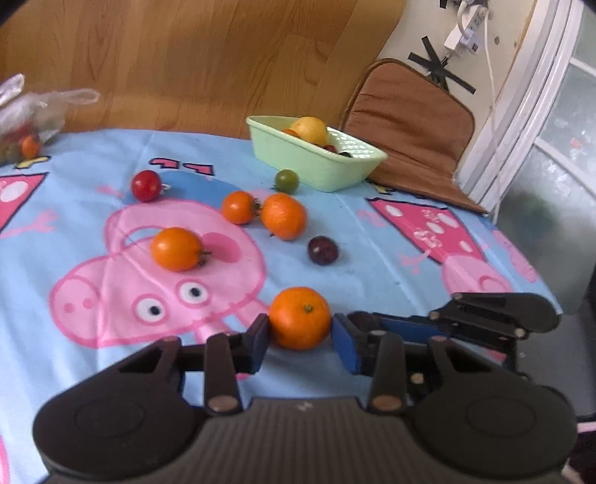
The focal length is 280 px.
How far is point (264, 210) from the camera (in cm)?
22.5
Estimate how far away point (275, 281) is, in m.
0.202
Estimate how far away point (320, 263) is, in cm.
22.5
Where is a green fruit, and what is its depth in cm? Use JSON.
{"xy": [286, 178], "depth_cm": 29.3}
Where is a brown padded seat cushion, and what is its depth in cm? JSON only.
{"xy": [396, 110], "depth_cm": 48.9}
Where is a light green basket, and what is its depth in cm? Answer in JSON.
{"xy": [326, 170], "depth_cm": 31.1}
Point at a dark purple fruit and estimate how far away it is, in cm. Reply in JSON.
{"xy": [323, 252], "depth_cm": 22.2}
